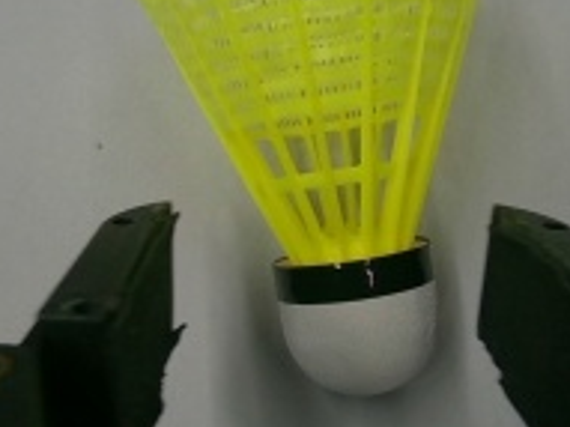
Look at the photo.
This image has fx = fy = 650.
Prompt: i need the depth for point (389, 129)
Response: 9.8 cm

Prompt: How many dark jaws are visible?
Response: Two dark jaws are visible, one on each side.

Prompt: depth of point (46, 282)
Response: 12.9 cm

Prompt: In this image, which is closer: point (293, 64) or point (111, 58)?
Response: Point (293, 64)

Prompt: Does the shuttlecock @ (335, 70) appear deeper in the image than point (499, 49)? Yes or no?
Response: No

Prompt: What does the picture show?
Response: A yellow shuttlecock with a white rounded base and a dark band lies on a pale grey surface between two dark gripper jaws.

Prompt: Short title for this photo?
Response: Yellow shuttlecock between gripper jaws

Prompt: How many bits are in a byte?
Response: There are eight bits in a byte.

